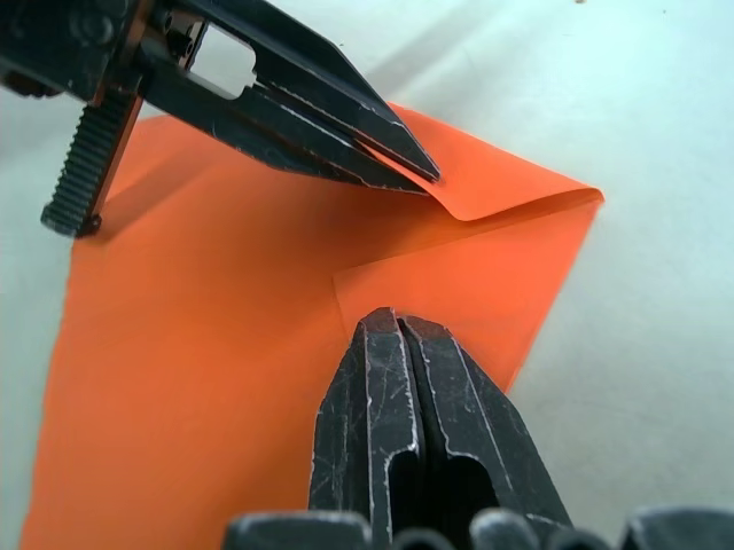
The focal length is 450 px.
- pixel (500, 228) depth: 11.3cm
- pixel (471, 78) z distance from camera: 15.4cm
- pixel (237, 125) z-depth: 10.6cm
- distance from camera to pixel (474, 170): 12.8cm
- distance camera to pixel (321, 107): 10.8cm
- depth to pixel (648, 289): 10.4cm
